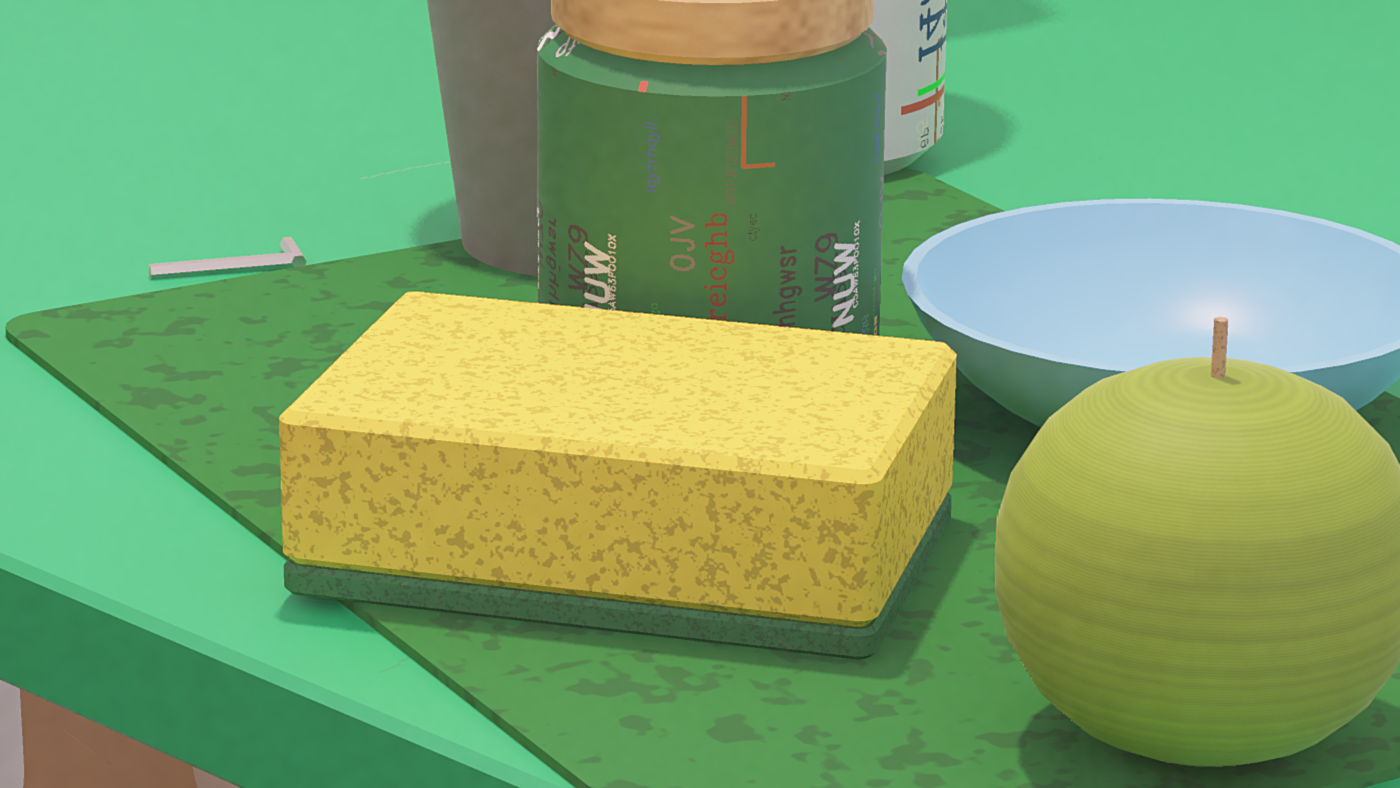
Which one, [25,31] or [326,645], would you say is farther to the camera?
[25,31]

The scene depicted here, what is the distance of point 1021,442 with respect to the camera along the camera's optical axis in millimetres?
855

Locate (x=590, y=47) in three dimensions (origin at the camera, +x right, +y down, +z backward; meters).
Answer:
(-0.022, -0.069, -0.823)

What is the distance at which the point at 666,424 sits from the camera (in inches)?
29.93

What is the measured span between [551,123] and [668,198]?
1.26 inches

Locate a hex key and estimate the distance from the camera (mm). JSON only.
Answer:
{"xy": [231, 264], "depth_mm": 958}

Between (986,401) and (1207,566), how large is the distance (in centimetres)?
20.8

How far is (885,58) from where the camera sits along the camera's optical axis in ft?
2.747

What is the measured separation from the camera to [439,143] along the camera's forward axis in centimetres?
105.7

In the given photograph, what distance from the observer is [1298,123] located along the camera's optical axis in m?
1.081

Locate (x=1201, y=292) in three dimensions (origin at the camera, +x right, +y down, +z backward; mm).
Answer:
(110, -22, -905)

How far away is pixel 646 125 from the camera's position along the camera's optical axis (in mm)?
814

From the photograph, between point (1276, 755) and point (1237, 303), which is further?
point (1237, 303)

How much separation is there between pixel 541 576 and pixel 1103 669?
12.3 centimetres

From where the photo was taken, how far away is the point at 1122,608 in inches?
26.70

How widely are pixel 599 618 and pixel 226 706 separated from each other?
0.231ft

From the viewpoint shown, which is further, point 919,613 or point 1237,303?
point 1237,303

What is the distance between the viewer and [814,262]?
82.8 centimetres
